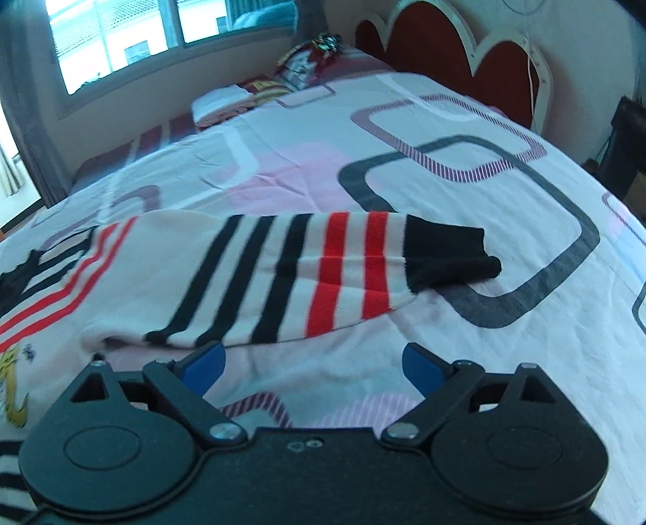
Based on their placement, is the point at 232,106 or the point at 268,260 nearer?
the point at 268,260

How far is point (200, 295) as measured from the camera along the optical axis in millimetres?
229

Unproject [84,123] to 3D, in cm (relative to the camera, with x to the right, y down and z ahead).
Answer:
(-145.3, -94.8, 125.9)

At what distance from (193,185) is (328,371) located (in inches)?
12.24

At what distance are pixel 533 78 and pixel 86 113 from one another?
231.4 cm

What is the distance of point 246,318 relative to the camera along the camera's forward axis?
215 millimetres

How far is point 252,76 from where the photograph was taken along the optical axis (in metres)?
1.578

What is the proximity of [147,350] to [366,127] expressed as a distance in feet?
1.354

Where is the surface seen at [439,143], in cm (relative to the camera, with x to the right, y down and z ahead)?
(16.9, -18.4, 36.8)

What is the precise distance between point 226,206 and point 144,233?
0.100 meters

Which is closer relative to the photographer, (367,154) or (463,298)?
(463,298)

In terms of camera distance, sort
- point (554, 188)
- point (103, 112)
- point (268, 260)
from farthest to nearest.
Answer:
point (103, 112), point (554, 188), point (268, 260)

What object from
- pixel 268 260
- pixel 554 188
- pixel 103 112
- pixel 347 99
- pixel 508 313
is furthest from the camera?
pixel 103 112

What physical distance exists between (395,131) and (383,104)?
115 mm

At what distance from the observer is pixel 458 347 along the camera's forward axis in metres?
0.186

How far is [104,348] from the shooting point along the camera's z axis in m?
0.203

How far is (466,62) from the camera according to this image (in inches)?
38.80

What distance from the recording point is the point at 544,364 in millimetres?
164

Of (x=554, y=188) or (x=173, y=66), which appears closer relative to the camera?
(x=554, y=188)

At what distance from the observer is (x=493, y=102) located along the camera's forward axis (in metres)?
0.977

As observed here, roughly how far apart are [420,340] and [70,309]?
1.063 ft

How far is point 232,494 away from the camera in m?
0.039

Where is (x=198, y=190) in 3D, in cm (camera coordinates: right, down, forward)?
(-15.6, -11.1, 35.7)
